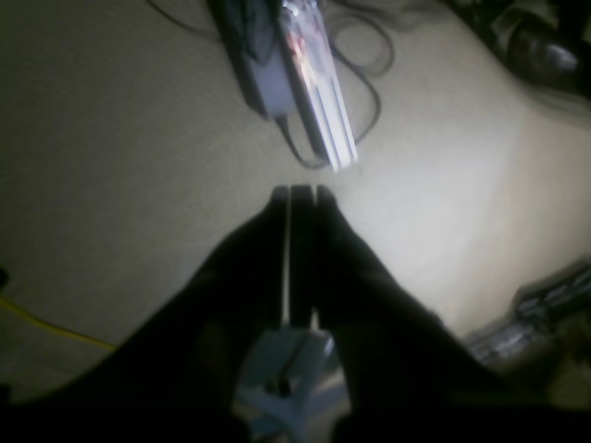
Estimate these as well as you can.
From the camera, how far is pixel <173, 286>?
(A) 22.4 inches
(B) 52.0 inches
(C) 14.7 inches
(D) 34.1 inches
D
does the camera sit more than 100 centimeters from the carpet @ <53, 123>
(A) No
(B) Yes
A
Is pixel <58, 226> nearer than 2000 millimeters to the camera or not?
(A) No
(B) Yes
B
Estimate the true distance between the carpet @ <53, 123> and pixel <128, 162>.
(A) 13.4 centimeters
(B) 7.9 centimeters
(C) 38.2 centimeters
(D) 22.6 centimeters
A
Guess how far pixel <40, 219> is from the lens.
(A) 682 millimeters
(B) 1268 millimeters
A
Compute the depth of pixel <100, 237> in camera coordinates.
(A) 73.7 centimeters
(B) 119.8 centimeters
A
